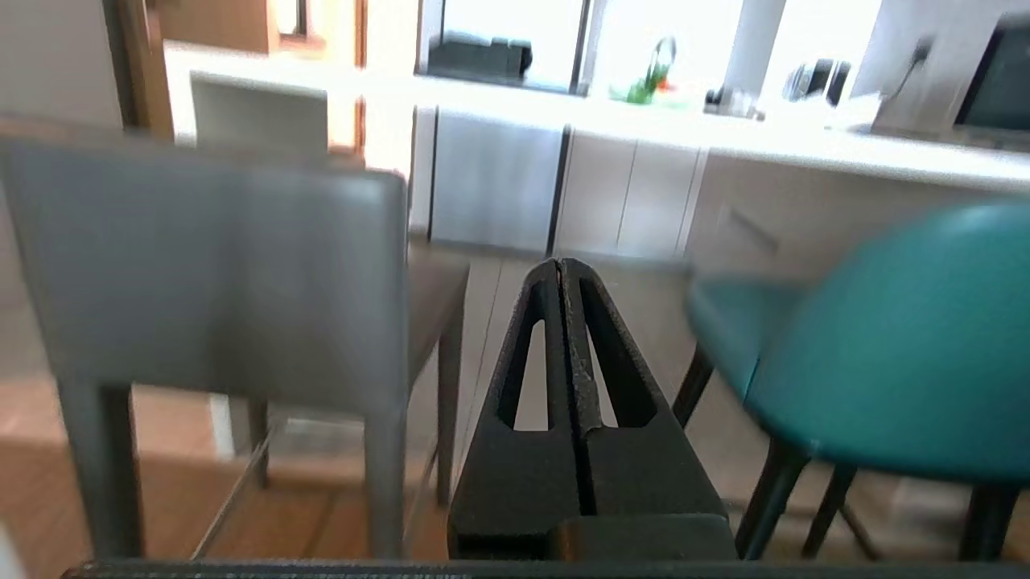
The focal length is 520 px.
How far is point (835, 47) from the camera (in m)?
2.304
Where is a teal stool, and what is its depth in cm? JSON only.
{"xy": [901, 345], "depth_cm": 47.7}
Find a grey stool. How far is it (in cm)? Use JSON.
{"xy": [209, 265], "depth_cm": 46.7}
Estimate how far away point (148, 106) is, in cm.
218.1
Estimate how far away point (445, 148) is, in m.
2.543
